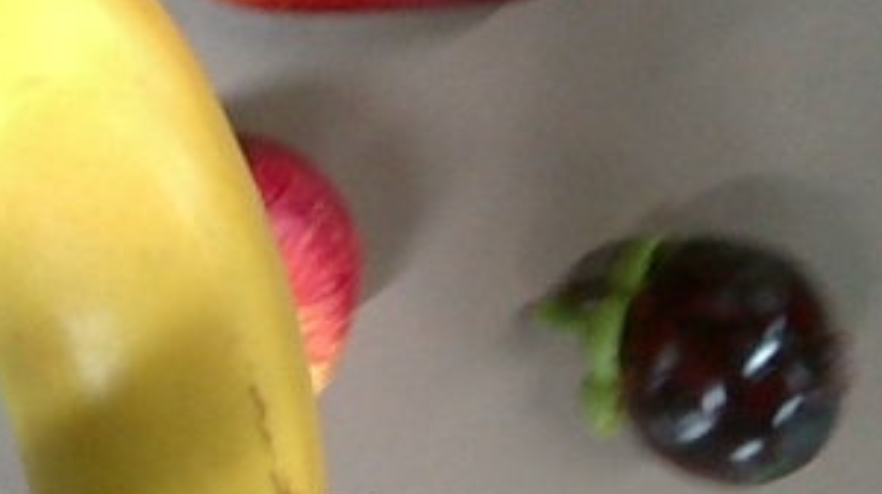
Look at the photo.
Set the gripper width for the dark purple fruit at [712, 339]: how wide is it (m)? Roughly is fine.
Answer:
0.06 m
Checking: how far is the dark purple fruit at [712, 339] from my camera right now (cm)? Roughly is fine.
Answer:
27 cm
